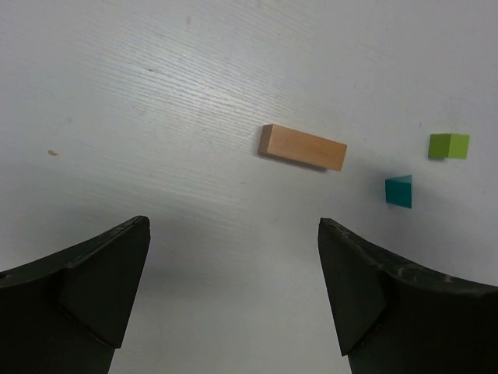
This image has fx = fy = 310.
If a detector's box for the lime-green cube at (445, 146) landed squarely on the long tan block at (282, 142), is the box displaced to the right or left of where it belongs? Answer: Left
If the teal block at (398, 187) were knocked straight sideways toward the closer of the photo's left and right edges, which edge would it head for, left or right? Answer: Right
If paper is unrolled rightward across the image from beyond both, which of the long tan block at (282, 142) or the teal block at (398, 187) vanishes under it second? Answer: The teal block
